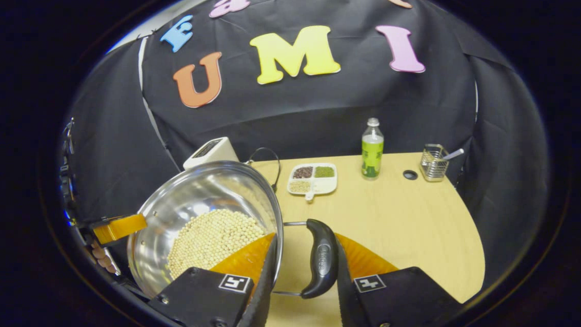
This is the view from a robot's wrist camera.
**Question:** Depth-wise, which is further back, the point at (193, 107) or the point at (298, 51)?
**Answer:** the point at (193, 107)

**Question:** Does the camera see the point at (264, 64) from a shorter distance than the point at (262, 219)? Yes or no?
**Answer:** no

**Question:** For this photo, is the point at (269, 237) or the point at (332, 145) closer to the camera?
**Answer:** the point at (269, 237)

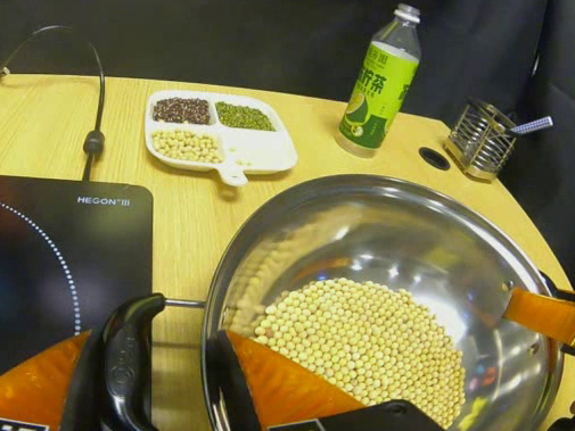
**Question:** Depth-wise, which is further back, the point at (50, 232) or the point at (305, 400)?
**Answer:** the point at (50, 232)

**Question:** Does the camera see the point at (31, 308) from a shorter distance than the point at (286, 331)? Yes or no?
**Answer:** yes

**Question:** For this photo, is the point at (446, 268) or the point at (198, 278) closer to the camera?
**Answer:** the point at (198, 278)

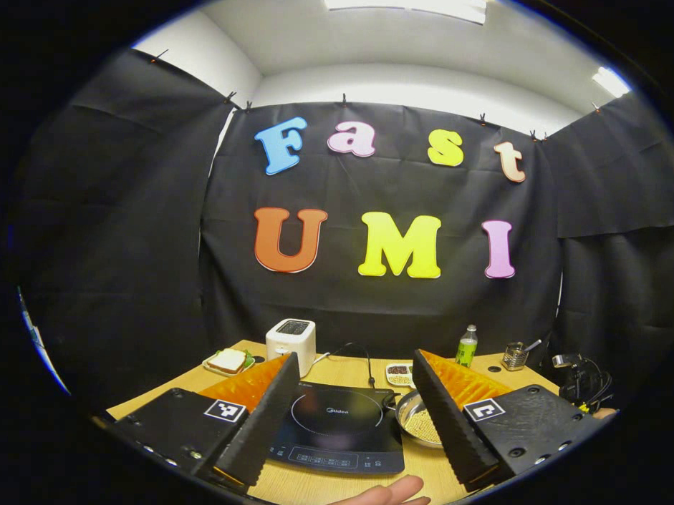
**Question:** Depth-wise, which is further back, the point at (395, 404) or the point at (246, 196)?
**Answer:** the point at (246, 196)

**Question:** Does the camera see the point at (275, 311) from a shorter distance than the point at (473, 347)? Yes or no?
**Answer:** no

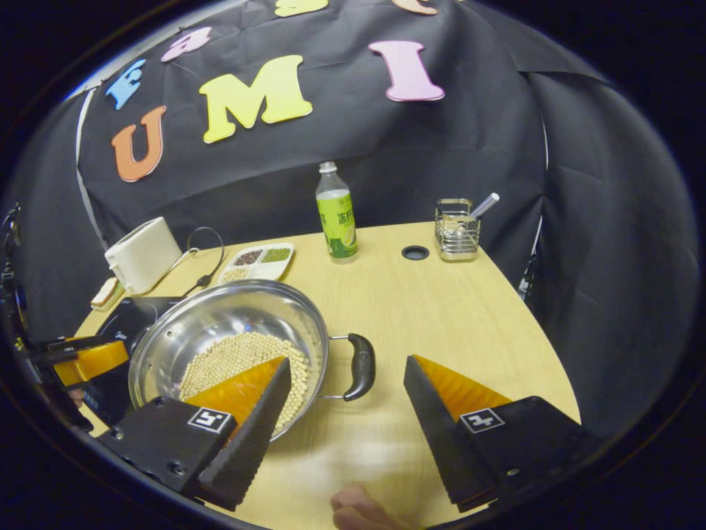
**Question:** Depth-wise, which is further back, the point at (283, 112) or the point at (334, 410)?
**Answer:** the point at (283, 112)

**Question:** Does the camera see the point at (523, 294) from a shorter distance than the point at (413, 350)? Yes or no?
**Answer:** no

